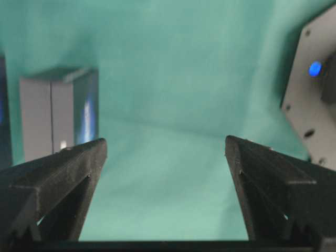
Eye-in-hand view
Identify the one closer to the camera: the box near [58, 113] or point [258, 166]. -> point [258, 166]
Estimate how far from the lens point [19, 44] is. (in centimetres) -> 40.1 centimetres
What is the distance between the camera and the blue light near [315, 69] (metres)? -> 0.358 metres
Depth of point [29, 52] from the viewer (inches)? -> 15.9 inches
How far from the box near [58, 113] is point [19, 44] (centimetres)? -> 13.1 centimetres
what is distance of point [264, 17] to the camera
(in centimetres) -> 37.2 centimetres
